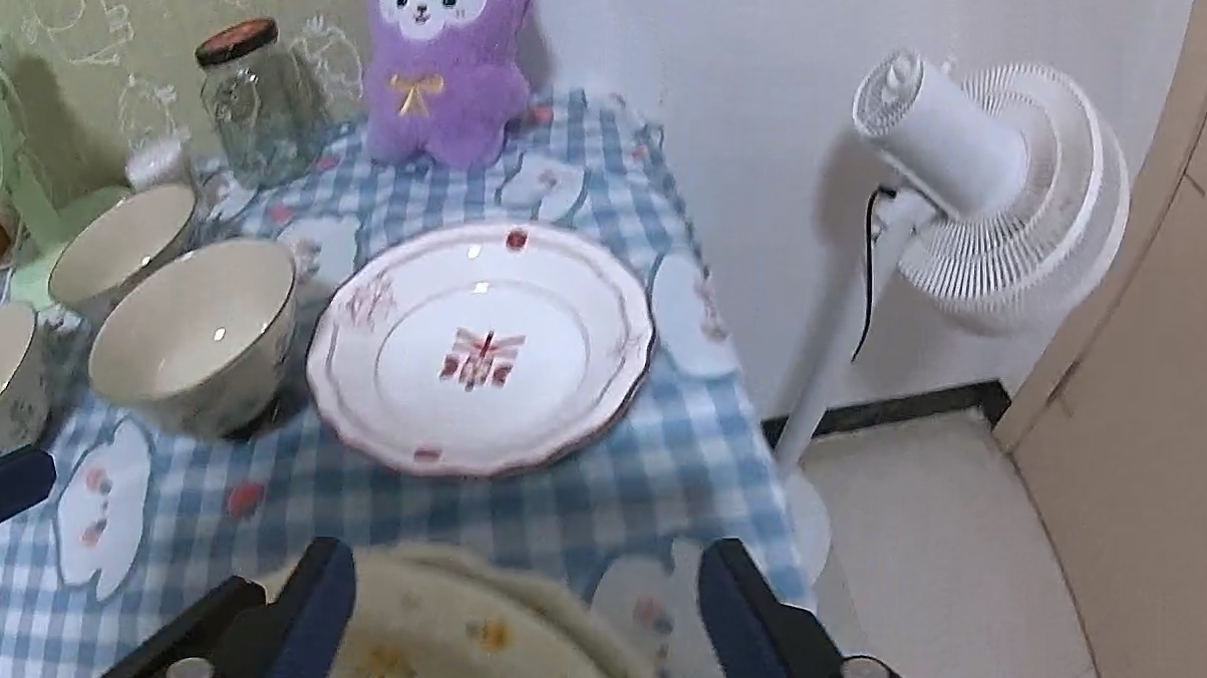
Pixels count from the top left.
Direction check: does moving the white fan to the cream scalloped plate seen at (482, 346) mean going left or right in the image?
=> Left.
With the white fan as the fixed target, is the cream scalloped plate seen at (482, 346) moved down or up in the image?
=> Up.
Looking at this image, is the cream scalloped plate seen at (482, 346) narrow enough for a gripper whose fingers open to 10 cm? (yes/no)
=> No.
